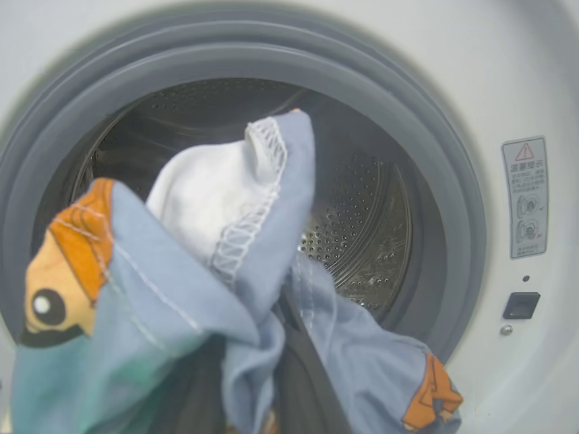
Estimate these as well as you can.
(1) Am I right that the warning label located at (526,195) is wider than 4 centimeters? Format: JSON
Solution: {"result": false}
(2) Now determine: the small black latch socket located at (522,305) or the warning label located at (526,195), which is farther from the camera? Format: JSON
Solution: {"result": "small black latch socket"}
